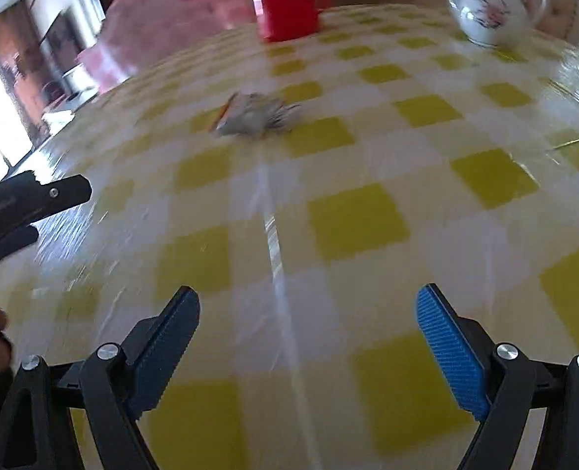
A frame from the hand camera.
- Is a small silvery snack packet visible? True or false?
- True.
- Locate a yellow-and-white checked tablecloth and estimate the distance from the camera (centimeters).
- (357, 216), 19.2cm
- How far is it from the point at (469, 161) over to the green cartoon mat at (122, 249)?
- Not in view.
